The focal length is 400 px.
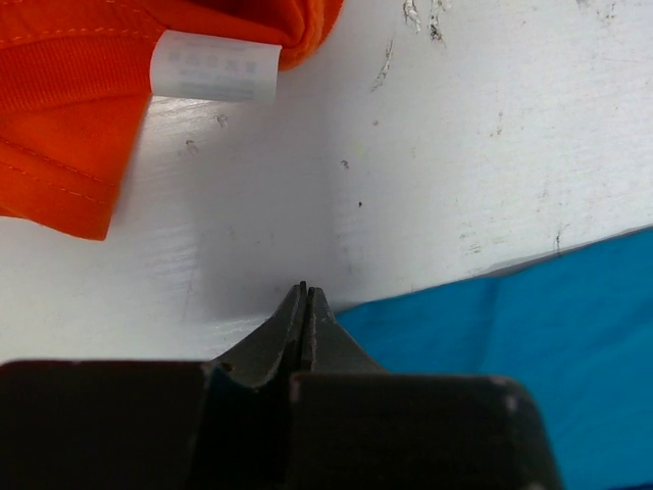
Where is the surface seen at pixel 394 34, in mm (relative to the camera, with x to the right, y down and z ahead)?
(21, -65, 121)

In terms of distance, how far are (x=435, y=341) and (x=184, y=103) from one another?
5.26 inches

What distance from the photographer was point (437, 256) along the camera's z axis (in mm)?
156

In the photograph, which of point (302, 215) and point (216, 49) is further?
point (302, 215)

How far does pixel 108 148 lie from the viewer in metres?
0.111

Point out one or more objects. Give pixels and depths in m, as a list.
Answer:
- orange t-shirt (61, 123): 0.107 m
- white tag (214, 66): 0.082 m
- teal t-shirt (531, 337): 0.180 m

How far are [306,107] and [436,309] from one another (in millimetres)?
95

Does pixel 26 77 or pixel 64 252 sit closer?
pixel 26 77

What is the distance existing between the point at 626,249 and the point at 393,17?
0.452 feet

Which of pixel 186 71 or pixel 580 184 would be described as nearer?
pixel 186 71

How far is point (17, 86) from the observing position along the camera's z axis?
0.334ft

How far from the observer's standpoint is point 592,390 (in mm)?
204

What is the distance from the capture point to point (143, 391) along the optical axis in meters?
0.032

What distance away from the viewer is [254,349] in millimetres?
86

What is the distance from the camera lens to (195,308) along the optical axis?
0.149m

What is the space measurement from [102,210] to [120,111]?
2.9 cm

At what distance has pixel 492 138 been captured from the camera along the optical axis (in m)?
0.139

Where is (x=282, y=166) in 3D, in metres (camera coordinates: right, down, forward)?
(-0.014, -0.027, 0.132)
